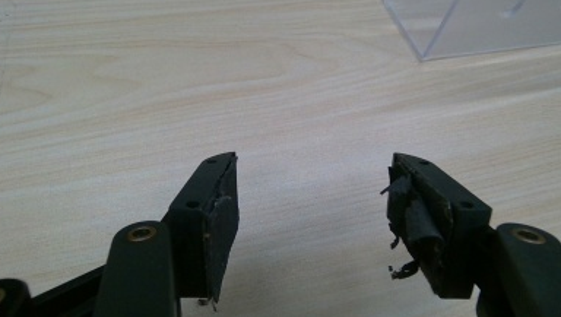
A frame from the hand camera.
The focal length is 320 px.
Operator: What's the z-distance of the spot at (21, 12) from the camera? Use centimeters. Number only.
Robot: 18.9
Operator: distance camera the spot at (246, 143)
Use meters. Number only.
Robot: 0.151
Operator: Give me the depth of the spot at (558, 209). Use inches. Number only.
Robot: 5.6
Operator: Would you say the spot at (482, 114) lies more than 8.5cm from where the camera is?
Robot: Yes.
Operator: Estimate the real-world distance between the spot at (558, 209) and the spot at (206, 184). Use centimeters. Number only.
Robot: 16.1
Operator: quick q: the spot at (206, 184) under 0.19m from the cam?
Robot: Yes.
